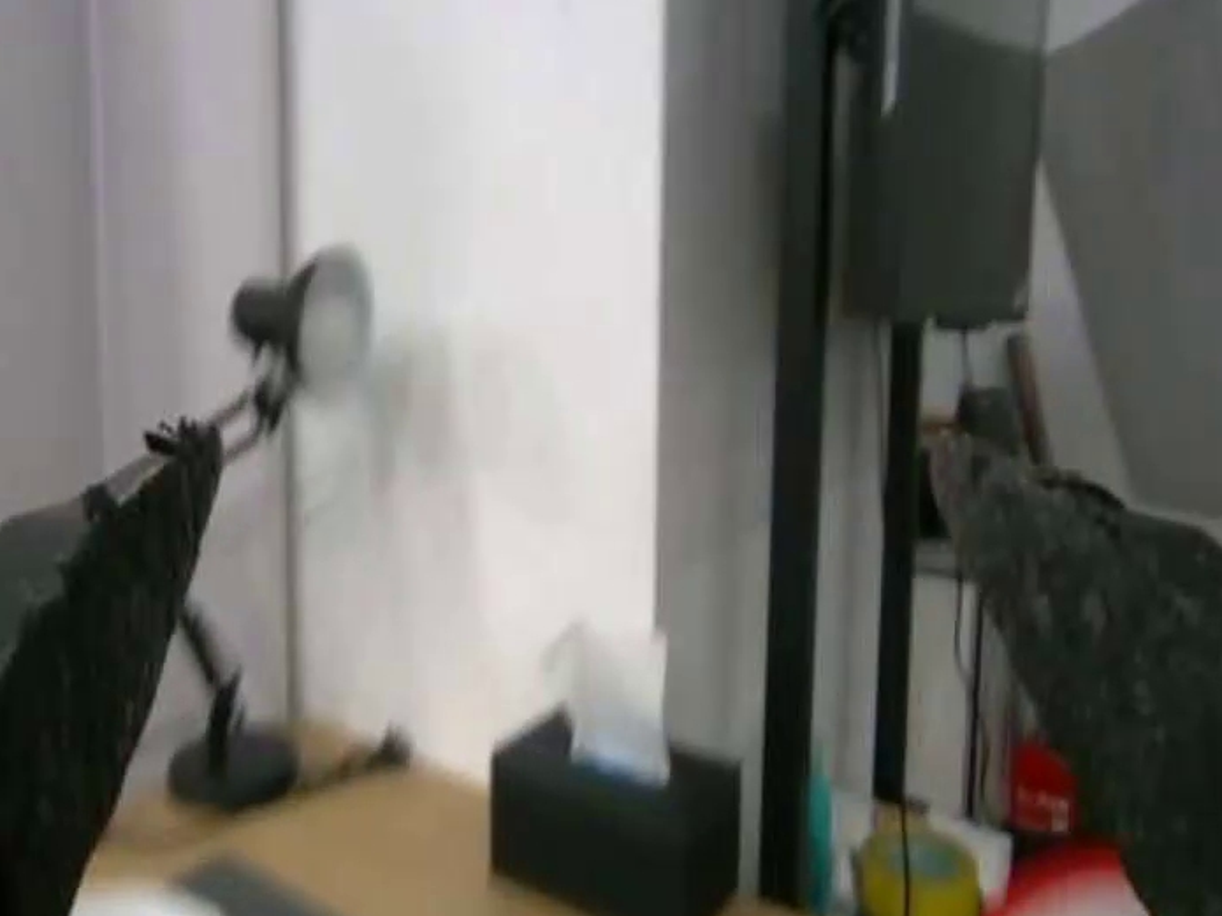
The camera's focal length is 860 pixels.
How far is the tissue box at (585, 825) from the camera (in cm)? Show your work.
Real span ≈ 22.8 cm
Endpoints: (491, 799), (735, 868)
Span in pixels = √((735 − 491)² + (868 − 799)²) = 254 px
Depth = focal length × real span / span in pixels = 860 × 22.8 / 254 = 77.2 cm
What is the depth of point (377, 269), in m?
1.04
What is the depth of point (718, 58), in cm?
87.5
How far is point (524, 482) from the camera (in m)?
0.93
